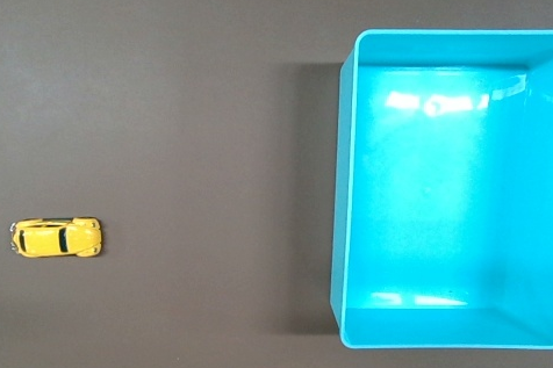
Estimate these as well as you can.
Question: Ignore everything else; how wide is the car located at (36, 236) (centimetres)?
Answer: 4.5 centimetres

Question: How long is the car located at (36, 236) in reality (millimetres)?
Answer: 108 millimetres

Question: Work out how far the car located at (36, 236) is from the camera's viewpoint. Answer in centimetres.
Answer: 53.1 centimetres

